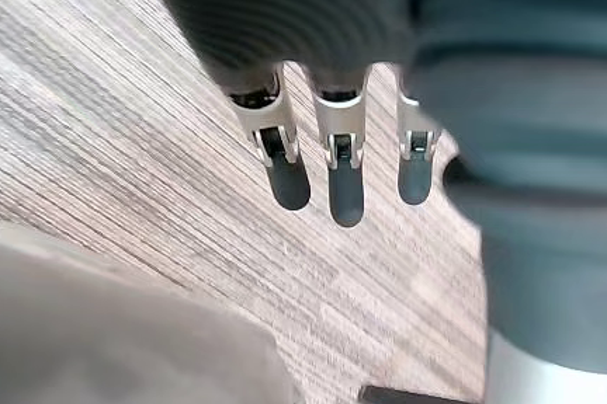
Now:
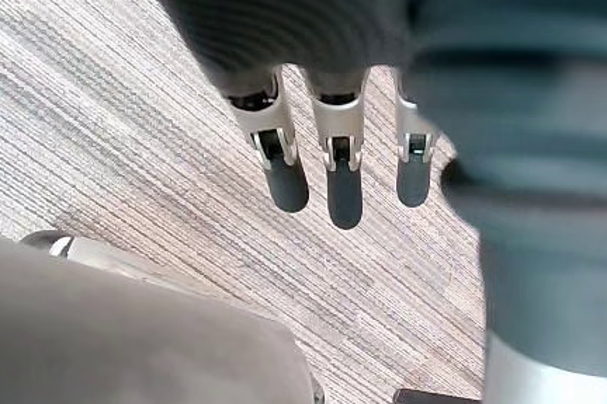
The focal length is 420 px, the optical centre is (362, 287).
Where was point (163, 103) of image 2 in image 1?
[98, 69]
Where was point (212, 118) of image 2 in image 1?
[156, 88]
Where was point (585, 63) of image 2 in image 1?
on the gripper
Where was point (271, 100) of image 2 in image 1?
on the gripper
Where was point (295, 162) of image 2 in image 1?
on the gripper
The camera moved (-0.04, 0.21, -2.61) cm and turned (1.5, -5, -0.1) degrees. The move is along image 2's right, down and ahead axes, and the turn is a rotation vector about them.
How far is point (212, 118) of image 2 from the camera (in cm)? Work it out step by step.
Same point in image 1: (156, 88)
Lens distortion: small
Without the rotation = (156, 88) rotated by (-1.5, 5, 0.1) degrees = (202, 108)
Disparity in x = 202 - 212 = -10 px
Pixels from centre = 202 - 362 = -160 px
Depth = (focal length * move right - pixels from centre * move ahead) / disparity = (420 * (-0.04) - (-160) * (-2.61)) / (-10) = (-16.8 - 417.6) / (-10) = -434.4 / (-10) = 43.4 cm
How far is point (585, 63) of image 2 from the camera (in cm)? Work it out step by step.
Same point in image 1: it moves with the camera, so can't triangulate
Depth by eye: about 3.8 cm
